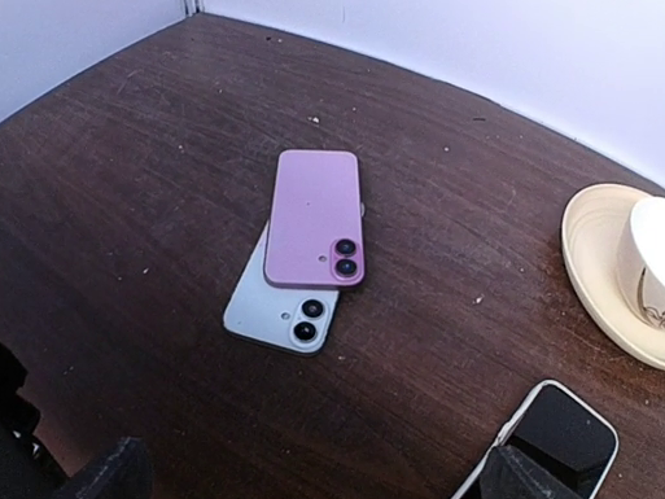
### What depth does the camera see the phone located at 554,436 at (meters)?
0.236 m.

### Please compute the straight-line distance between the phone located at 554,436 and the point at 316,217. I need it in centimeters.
Looks like 23.1 cm.

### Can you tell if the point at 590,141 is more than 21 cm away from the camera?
yes

